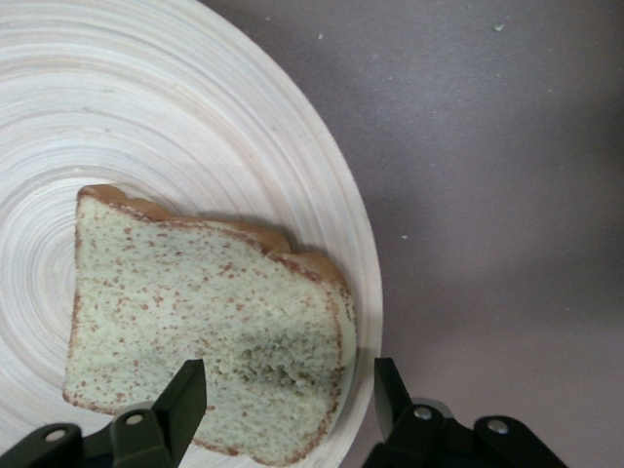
The distance separating point x=104, y=61 and the plate at pixel x=146, y=116 is roughly 2.7 cm.
The plate at pixel x=146, y=116 appears at a camera distance of 17.1 cm.
The bread at pixel x=195, y=302 appears at a camera distance of 17.0 cm.
Point x=588, y=134 has a depth from the camera of 17.6 cm.
In this image, the depth of point x=435, y=192 is roughly 18.7 cm.
Measured from the camera, point x=104, y=61 is 16.2 cm away.
Measured in 3D, the distance from the bread at pixel x=195, y=302 to point x=605, y=414 is 22.3 cm.
From the camera's viewpoint, the closer of point x=356, y=269 and point x=605, y=414 is point x=356, y=269.
